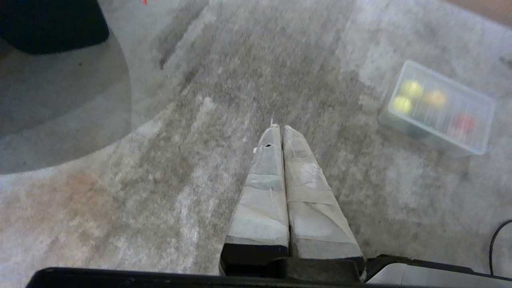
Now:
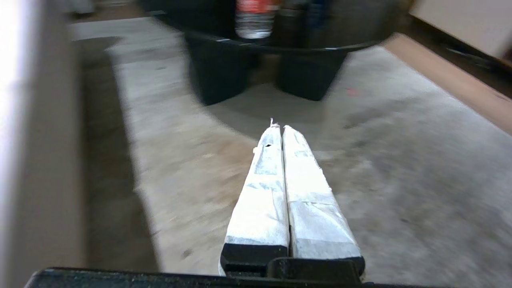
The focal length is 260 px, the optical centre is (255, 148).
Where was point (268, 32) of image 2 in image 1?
out of view
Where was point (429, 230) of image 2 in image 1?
[433, 170]
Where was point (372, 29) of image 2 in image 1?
out of view
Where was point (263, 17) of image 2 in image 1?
out of view
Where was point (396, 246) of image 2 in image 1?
[391, 188]
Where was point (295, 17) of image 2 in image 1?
out of view
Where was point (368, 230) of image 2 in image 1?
[363, 170]
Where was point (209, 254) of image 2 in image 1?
[182, 196]
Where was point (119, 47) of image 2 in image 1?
out of view
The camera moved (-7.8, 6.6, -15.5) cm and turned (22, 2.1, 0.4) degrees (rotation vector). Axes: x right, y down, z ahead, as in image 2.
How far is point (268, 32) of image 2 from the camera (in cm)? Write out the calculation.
In image 1: out of view, so can't triangulate
Depth by eye ≈ 64.6 cm
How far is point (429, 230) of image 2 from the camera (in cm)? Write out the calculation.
In image 1: (433, 170)
Lens distortion: small
Corrected for the turn = (433, 170) rotated by (-22, -2.1, -0.4) degrees = (439, 276)
Shift in y = 276 − 230 = 46 px
Pixels from centre = 276 − 148 = 128 px
Depth = (focal length × move down − pixels from centre × move ahead) ÷ shift = (260 × 6.6 − 128 × (-15.5)) ÷ 46 = (1716 − (-1984)) ÷ 46 = 3700 ÷ 46 = 80.4 cm
